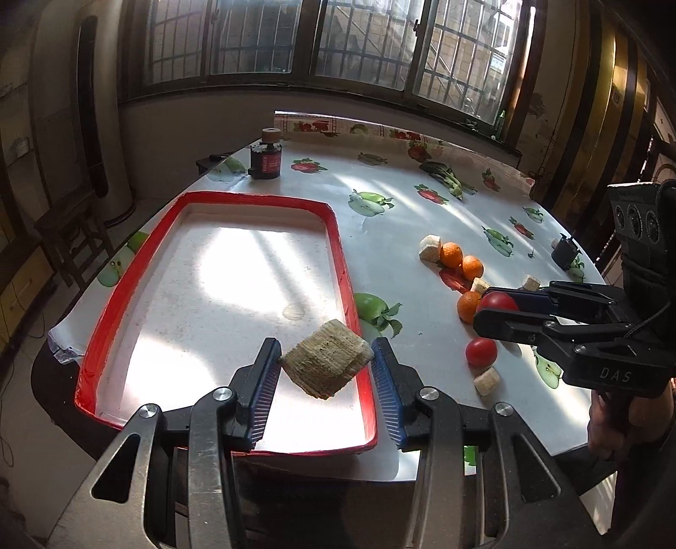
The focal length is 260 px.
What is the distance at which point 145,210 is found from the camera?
5.282 feet

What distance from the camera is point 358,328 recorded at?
19.9 cm

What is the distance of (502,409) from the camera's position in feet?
0.210

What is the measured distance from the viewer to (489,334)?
0.429 ft

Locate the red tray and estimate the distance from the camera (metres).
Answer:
[282,260], 0.282 metres

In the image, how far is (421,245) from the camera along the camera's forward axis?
33.9cm

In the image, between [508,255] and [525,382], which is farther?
[508,255]

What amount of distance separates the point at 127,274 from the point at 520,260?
0.583 meters

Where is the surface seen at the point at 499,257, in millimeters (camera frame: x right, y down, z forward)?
(299, -33, 375)

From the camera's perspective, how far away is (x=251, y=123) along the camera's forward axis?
1315 mm

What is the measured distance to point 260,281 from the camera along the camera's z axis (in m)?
0.254

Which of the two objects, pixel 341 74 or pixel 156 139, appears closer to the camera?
pixel 341 74

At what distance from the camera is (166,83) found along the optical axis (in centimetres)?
118.9

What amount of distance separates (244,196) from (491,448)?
1.149ft

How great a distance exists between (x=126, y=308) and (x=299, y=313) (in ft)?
0.531

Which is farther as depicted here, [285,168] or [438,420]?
[285,168]

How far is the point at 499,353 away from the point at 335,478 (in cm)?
22.0

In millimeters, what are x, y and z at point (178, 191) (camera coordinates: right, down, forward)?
(-1121, -651, 1689)
